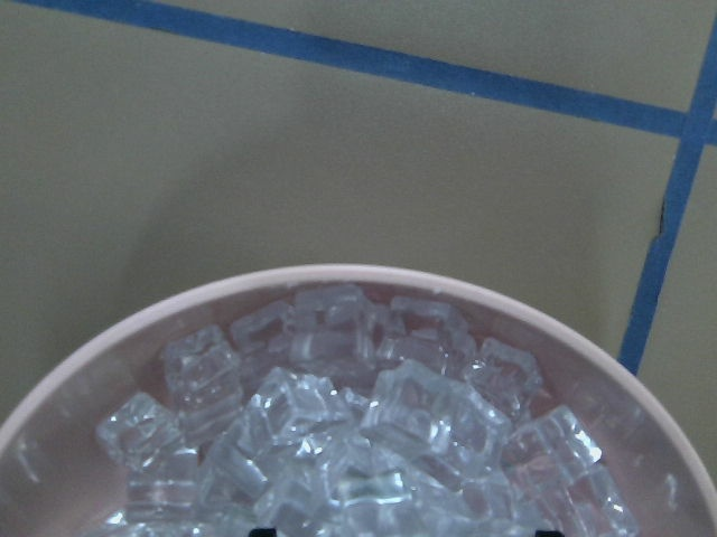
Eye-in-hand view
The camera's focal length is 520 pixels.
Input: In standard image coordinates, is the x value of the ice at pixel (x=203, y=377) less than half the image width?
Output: yes
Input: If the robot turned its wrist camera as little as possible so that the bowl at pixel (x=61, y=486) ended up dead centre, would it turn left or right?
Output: left
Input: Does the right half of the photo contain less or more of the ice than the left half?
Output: less
